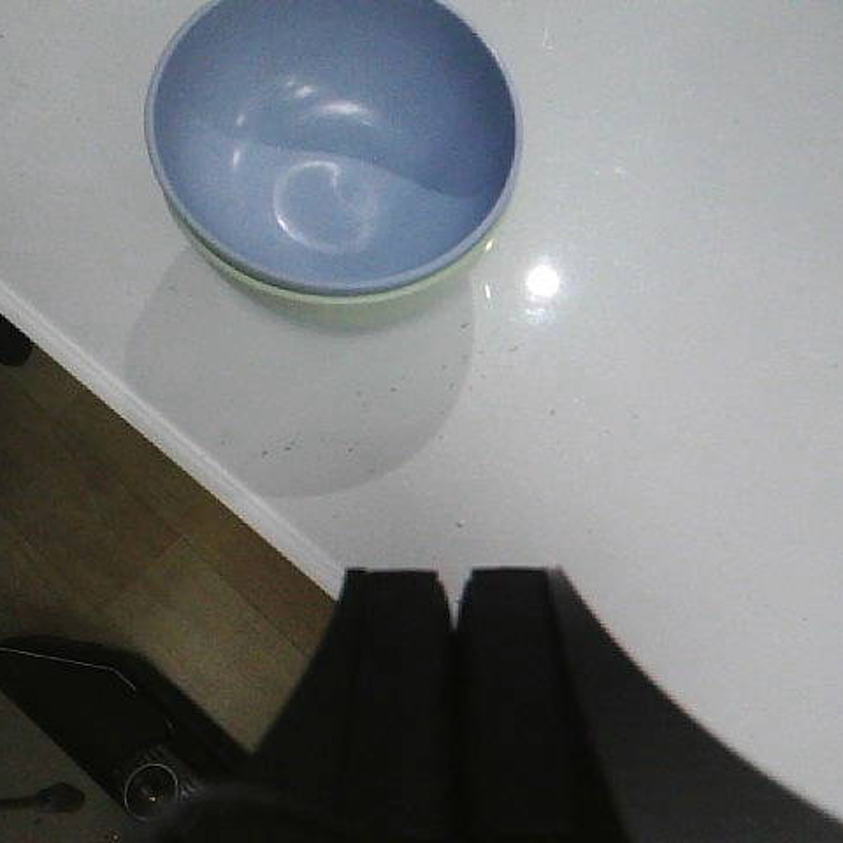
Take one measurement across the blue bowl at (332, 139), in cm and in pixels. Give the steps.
Actual size ≈ 13.2 cm
Edge pixels: (148, 148), (517, 148)
Size in the image = 517 - 148 = 369 px
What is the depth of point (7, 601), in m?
1.023
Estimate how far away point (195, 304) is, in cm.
36.3
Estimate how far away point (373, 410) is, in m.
0.349
